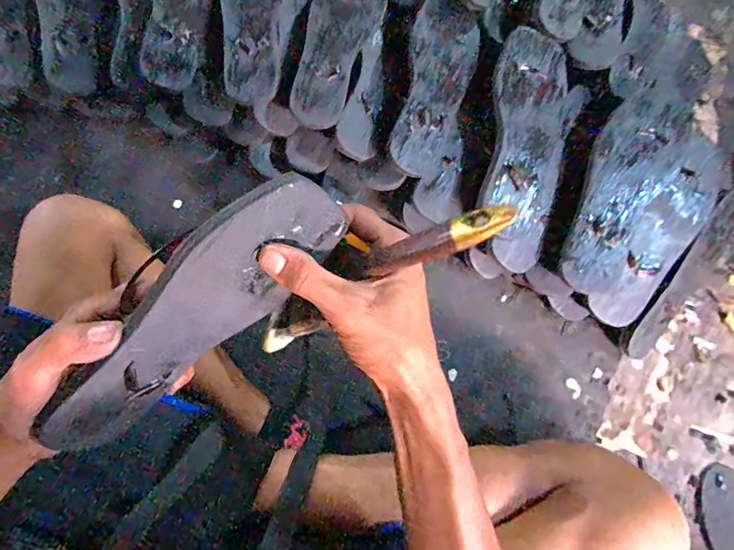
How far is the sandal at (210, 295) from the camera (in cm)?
28.4
